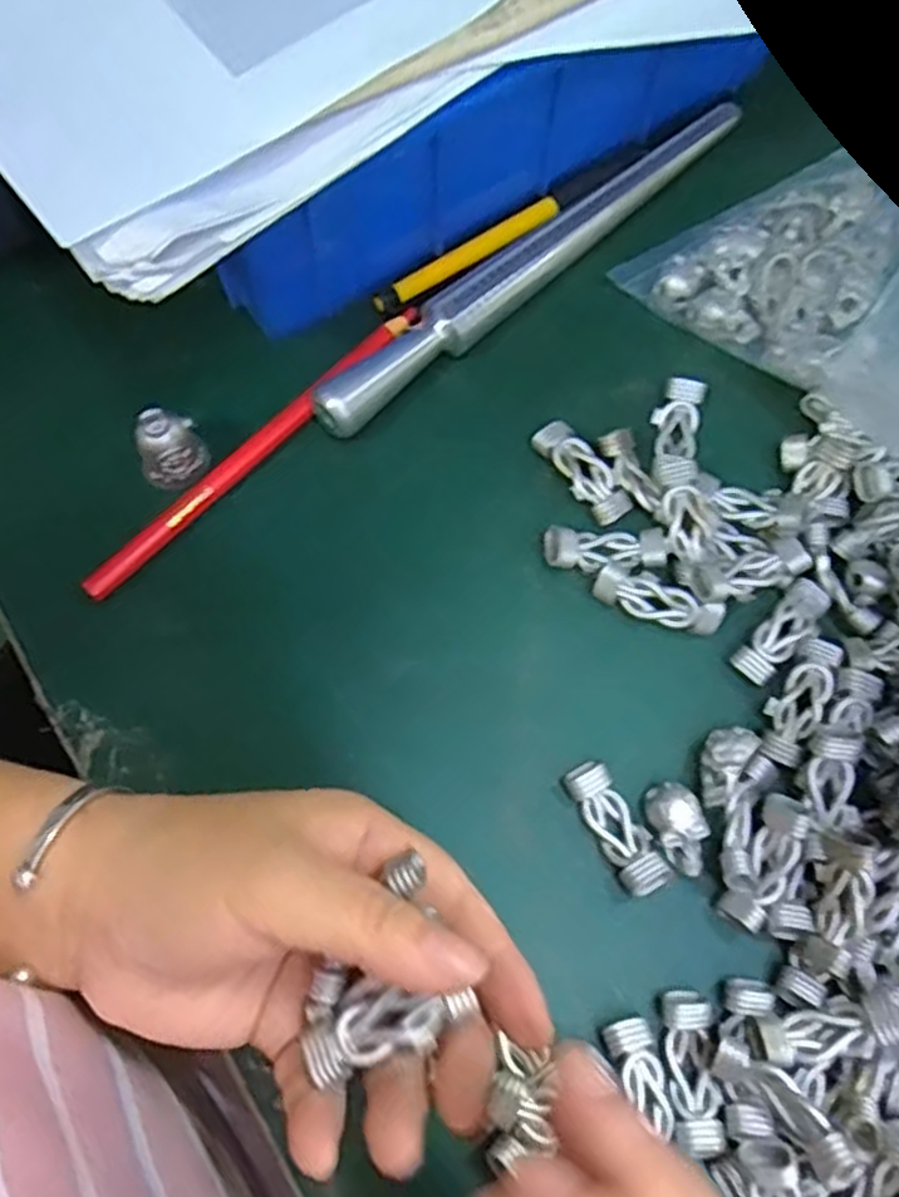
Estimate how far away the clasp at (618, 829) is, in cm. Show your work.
Edges: (578, 766), (655, 891)
Actual size across the line of sight ≈ 5.0 cm
Size in the image = √((655 - 578)² + (891 - 766)²) = 147 px
Focal length ≈ 860 px
Depth = focal length · actual size / size in the image = 860 · 5.0 / 147 = 29.3 cm
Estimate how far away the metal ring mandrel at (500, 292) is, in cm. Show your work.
Edges: (320, 423), (739, 106)
Actual size across the line of sight ≈ 21.8 cm
Size in the image = √((739 - 320)² + (423 - 106)²) = 525 px
Depth = focal length · actual size / size in the image = 860 · 21.8 / 525 = 35.7 cm
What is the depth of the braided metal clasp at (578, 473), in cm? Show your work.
Edges: (545, 426), (622, 518)
Actual size across the line of sight ≈ 4.6 cm
Size in the image = √((622 - 545)² + (518 - 426)²) = 120 px
Depth = focal length · actual size / size in the image = 860 · 4.6 / 120 = 33.0 cm
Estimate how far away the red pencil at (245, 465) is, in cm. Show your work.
Edges: (88, 596), (417, 310)
Actual size across the line of sight ≈ 16.9 cm
Size in the image = √((417 - 88)² + (596 - 310)²) = 436 px
Depth = focal length · actual size / size in the image = 860 · 16.9 / 436 = 33.3 cm
